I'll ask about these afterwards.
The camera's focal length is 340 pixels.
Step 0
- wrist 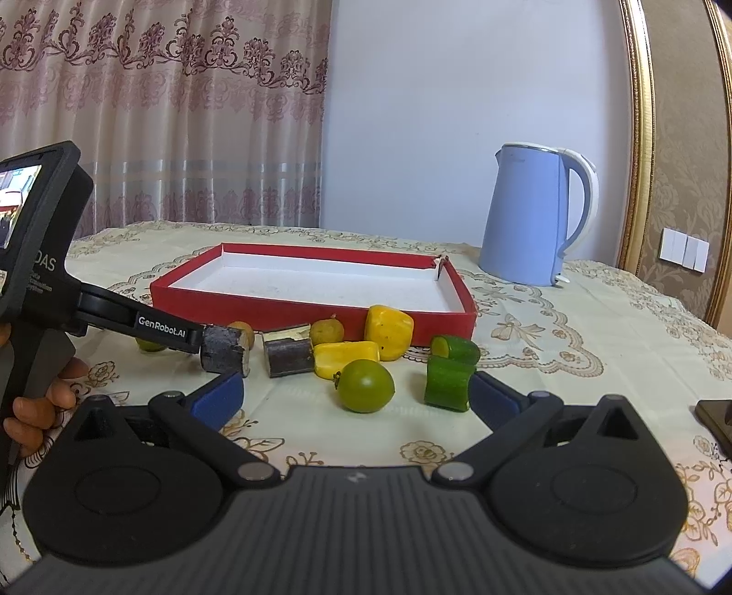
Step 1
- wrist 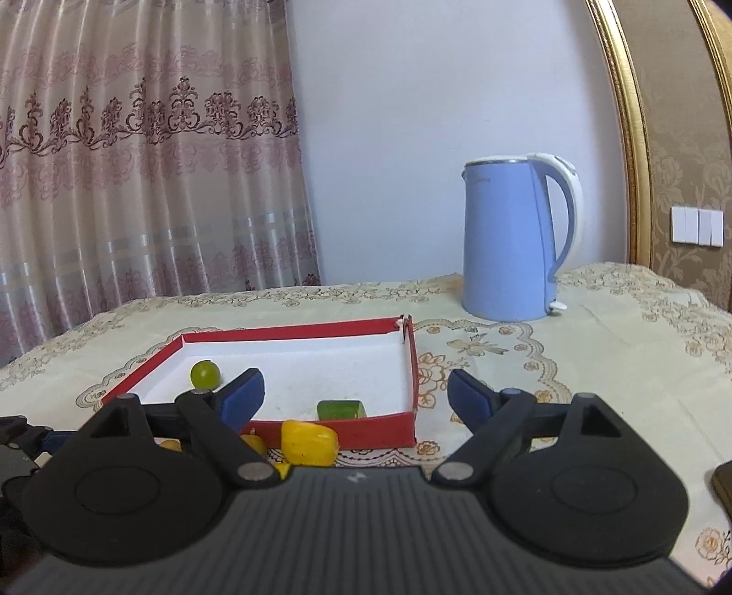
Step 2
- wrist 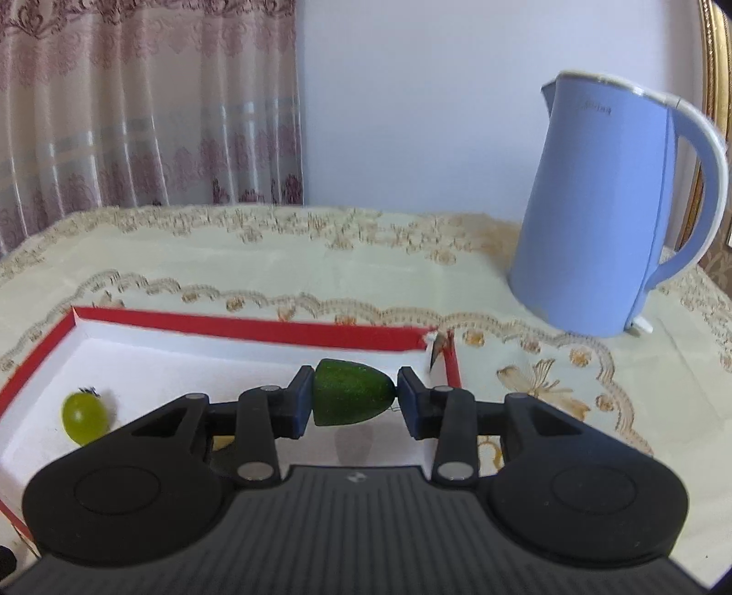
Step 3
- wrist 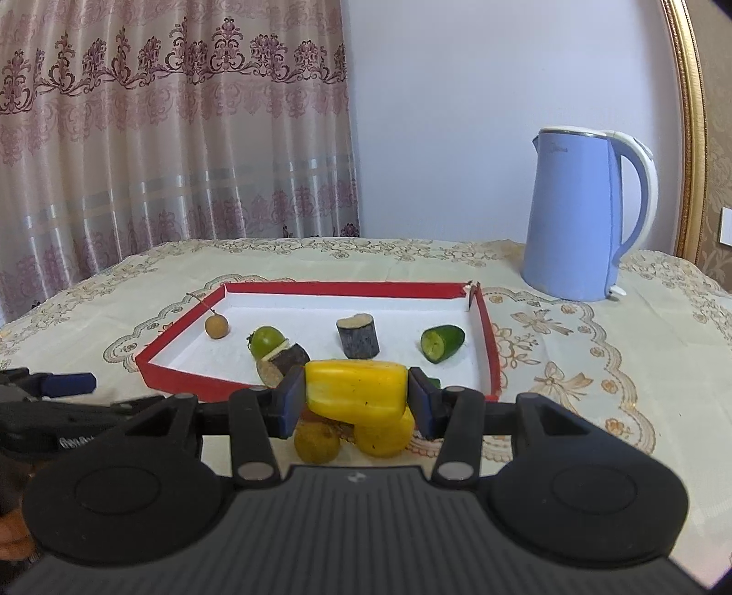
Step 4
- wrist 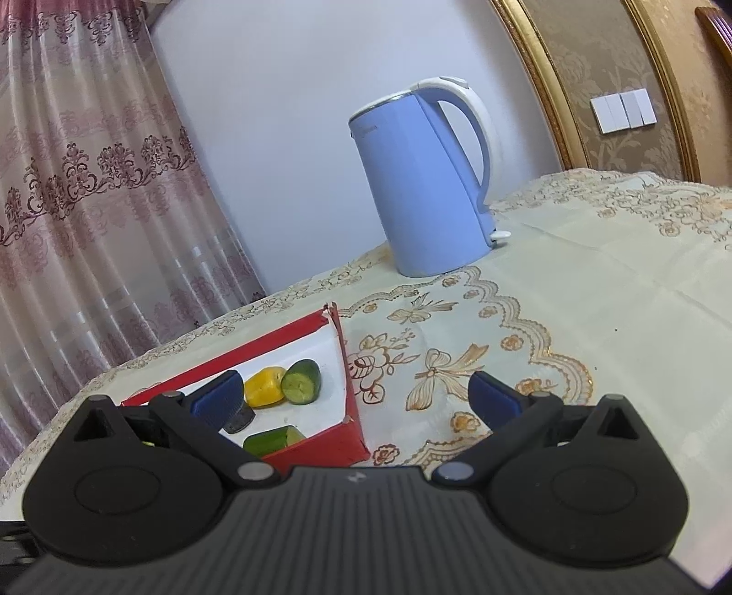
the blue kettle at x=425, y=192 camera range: 39.6 cm
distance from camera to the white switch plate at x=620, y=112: 55.2 cm
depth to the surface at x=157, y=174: 114.2 cm
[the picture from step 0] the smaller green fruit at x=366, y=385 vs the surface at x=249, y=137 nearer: the smaller green fruit at x=366, y=385
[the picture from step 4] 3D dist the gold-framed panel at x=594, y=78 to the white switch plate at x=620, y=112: 10.5 cm
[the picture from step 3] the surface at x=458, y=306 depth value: 38.3 cm
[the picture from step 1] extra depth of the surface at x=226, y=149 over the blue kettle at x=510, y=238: 74.4 cm
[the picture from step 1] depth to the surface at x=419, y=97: 107.6 cm
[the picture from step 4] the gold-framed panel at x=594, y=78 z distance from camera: 54.8 cm
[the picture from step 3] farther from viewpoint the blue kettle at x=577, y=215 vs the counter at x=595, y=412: the blue kettle
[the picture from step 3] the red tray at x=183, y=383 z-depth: 26.1 cm
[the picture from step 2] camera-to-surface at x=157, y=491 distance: 4.5 cm
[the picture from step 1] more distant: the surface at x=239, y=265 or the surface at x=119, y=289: the surface at x=239, y=265
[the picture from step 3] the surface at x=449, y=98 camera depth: 106.4 cm
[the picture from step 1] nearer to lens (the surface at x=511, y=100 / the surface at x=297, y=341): the surface at x=297, y=341
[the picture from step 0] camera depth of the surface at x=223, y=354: 22.3 cm
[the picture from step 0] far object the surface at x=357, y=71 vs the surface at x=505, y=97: the surface at x=357, y=71
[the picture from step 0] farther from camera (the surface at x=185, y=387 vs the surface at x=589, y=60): the surface at x=589, y=60
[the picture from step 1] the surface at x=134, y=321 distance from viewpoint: 65.0 cm
